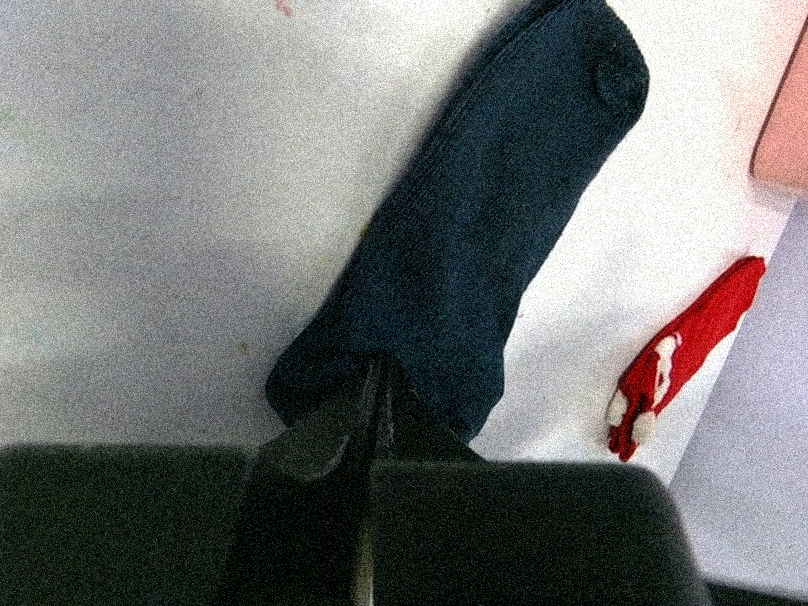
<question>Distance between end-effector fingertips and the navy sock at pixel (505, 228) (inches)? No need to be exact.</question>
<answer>2 inches</answer>
